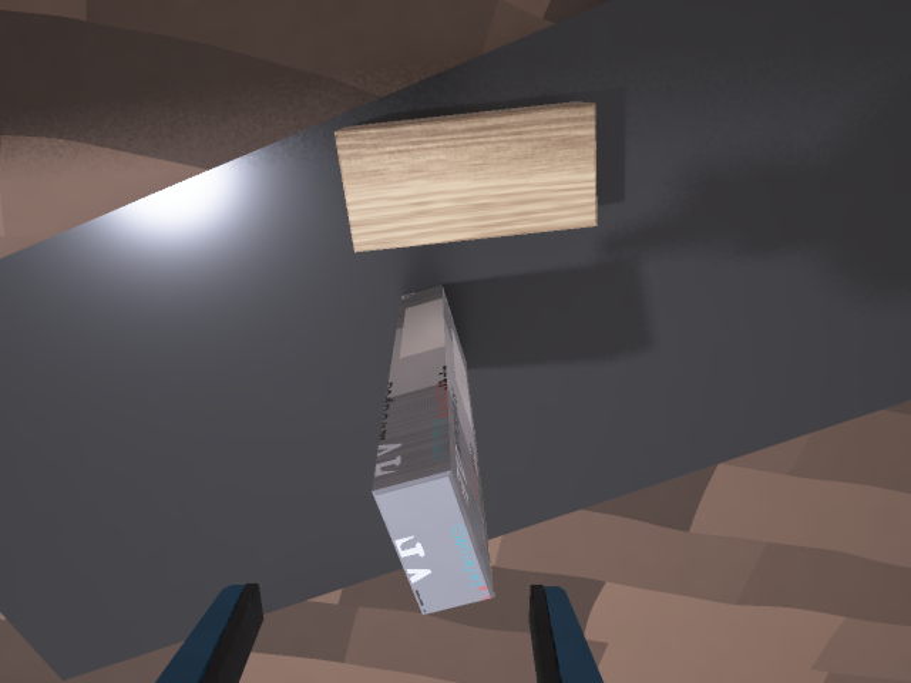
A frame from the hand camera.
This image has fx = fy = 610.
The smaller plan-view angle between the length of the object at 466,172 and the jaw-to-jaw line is 6 degrees.
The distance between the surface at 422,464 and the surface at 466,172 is 4.2 inches.
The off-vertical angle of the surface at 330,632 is 90 degrees.
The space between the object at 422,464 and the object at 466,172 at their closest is 1.0 inches.
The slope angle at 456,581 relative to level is 0 degrees.
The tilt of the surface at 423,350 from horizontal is 90 degrees.
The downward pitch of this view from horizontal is 68 degrees.
